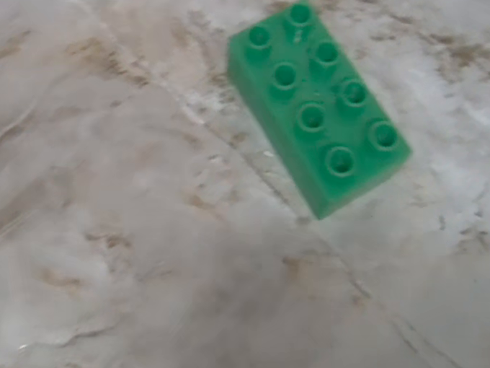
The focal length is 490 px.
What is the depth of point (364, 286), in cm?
16.1
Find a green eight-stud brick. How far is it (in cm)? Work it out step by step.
Location: (333, 134)
Endpoints: (263, 20), (367, 190)
Span in pixels = √((367 - 263)² + (190 - 20)²) = 199 px
Actual span ≈ 6.2 cm
Distance = focal length · actual span / span in pixels = 490 · 6.2 / 199 = 15.3 cm
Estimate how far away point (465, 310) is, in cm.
15.8
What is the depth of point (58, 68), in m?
0.19
